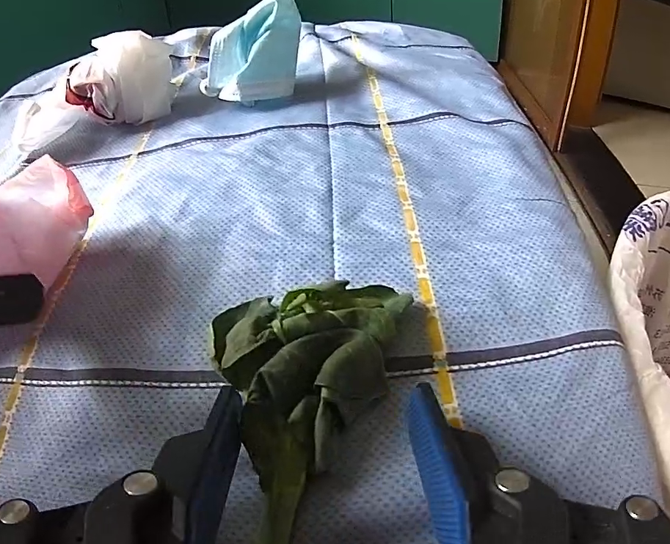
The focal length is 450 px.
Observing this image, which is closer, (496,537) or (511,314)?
(496,537)

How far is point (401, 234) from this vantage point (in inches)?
7.63

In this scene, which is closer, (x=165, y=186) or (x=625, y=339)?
(x=625, y=339)

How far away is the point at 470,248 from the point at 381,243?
0.038 metres

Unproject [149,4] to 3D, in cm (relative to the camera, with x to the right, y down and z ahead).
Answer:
(-65.3, -95.6, 130.3)

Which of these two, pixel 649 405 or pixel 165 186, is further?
pixel 165 186

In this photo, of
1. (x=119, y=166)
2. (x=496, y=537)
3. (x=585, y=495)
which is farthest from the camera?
(x=119, y=166)

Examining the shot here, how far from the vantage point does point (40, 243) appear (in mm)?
152

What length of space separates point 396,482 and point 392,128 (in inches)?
8.05

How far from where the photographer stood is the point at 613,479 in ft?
0.362

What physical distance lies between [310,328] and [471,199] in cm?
12.0

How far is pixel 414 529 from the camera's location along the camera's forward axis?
0.353ft

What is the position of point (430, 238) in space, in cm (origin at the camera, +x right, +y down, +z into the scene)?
(4.1, -1.4, 19.2)

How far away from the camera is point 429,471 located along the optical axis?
0.303ft

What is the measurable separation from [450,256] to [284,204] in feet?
0.262

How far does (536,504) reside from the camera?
67 mm

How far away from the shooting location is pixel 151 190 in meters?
0.227

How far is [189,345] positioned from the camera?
0.155 metres

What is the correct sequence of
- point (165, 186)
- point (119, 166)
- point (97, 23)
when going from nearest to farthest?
1. point (165, 186)
2. point (119, 166)
3. point (97, 23)

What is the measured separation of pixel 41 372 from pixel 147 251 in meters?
0.073

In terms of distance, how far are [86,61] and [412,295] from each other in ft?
0.878

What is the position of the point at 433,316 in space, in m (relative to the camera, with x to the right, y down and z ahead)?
(0.036, 0.016, 0.161)

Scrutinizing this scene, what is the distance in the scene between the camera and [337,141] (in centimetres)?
25.1
